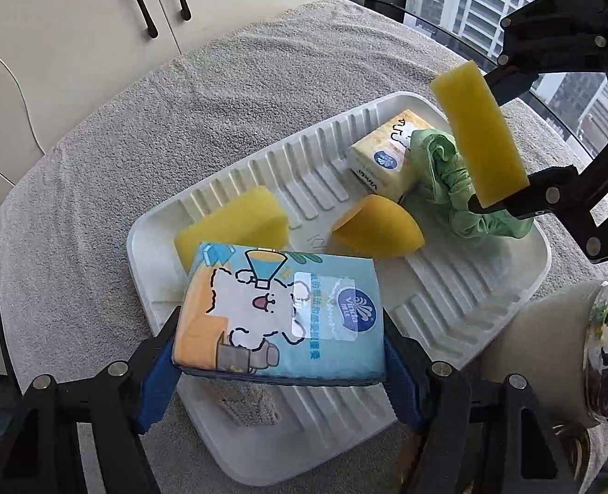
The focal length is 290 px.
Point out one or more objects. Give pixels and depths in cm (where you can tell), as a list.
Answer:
- chrome lid (605, 349)
- orange egg-shaped sponge (378, 228): 17.3 cm
- white ribbed tray (443, 307): 18.3 cm
- small tissue pack (383, 159): 19.3 cm
- blue tissue pack (281, 316): 9.6 cm
- scrunchie (457, 191): 16.7 cm

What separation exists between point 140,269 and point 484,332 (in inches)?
8.98

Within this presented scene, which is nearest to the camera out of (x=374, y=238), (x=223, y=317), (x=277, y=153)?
(x=223, y=317)

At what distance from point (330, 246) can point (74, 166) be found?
30.4 cm

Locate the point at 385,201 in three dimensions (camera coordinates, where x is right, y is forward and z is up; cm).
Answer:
(5.2, 17.3, 2.8)

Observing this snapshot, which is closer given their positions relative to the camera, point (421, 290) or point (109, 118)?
point (421, 290)

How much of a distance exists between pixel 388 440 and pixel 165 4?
0.578m

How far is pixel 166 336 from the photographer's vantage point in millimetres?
87

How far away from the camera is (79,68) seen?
0.262 meters

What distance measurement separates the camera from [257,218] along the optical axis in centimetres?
15.3

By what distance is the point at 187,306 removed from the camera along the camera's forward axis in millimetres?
92

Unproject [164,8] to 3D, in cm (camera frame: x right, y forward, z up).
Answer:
(-20.4, 28.3, 36.7)

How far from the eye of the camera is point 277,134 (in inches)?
9.49

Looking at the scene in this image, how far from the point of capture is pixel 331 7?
347 mm

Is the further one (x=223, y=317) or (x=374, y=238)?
(x=374, y=238)

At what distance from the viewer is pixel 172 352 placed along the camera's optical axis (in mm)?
83

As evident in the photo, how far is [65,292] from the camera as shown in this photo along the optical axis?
0.192 metres

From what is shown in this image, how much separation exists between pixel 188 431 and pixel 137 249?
13.3 cm
